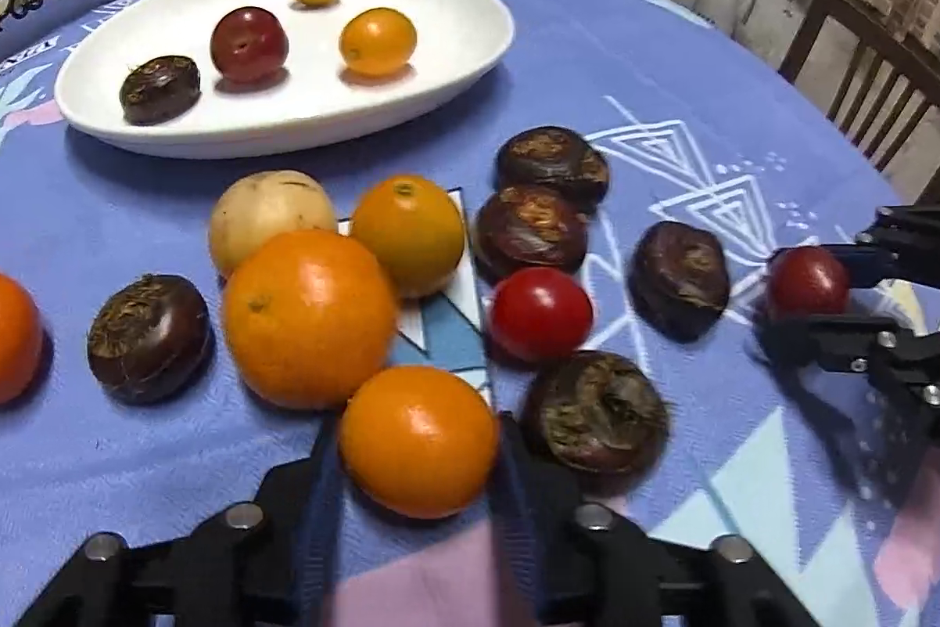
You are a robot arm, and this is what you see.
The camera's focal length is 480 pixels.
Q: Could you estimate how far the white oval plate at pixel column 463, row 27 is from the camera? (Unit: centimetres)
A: 24.8 cm
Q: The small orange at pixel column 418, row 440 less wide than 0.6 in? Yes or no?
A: No
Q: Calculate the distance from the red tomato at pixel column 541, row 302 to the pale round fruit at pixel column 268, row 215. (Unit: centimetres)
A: 8.1 cm
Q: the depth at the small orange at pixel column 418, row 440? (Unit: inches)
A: 3.8 in
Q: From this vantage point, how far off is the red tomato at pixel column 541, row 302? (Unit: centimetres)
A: 12.8 cm
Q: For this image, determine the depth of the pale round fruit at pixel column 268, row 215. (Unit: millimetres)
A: 133 mm
